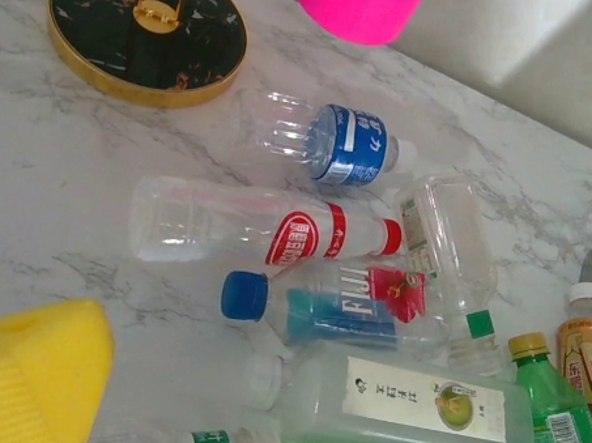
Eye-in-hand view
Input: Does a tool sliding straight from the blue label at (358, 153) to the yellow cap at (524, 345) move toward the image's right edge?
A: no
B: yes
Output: B
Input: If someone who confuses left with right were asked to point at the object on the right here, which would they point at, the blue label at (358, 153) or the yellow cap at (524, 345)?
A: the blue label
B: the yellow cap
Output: A
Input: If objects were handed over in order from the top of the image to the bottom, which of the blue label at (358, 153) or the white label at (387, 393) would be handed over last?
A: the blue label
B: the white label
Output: B
